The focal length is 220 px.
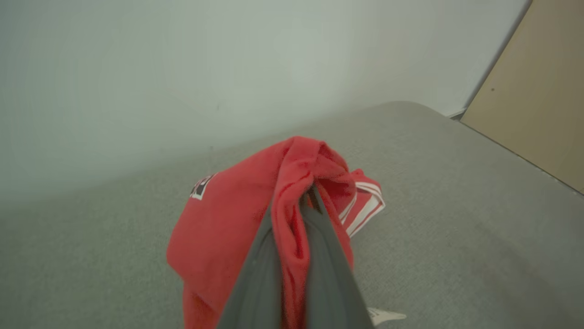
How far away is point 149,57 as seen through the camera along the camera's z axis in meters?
0.328

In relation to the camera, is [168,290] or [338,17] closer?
[168,290]

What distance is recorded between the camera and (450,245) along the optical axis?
25.4 cm

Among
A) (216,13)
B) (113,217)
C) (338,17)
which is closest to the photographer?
(113,217)

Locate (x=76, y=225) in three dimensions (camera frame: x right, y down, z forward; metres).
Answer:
(-0.229, 0.053, 0.223)

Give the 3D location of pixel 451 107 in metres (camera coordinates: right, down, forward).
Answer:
(0.785, -0.332, 1.059)

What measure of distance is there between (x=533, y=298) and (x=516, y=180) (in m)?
0.237

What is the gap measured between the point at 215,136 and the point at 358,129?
300mm

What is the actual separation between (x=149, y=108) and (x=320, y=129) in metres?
0.306

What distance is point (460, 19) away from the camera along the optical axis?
684mm

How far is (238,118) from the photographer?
0.476 m

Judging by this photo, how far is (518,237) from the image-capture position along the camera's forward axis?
27.8 cm

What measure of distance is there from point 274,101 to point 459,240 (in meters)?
0.421

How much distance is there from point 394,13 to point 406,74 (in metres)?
0.219

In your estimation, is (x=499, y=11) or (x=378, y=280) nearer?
(x=378, y=280)

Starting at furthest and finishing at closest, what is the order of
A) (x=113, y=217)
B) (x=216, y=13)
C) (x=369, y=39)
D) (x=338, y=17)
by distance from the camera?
(x=369, y=39)
(x=338, y=17)
(x=216, y=13)
(x=113, y=217)

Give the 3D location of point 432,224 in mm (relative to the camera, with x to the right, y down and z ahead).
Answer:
(177, 62, 273)

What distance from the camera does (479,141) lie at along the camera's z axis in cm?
45.4

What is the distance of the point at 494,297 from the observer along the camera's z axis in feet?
0.712

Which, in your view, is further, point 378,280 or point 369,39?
point 369,39

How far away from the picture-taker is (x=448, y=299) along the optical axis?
0.209m

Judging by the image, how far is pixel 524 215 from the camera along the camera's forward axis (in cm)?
31.0

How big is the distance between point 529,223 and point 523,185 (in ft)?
0.317
